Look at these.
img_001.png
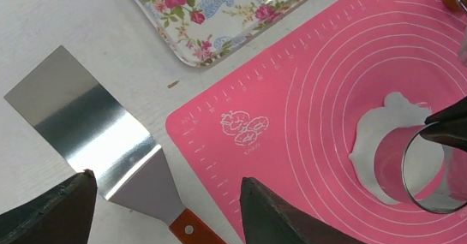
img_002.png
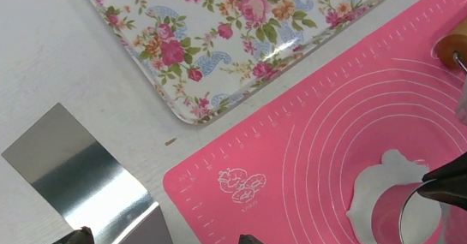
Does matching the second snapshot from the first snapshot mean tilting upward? yes
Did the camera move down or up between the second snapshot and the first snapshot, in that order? down
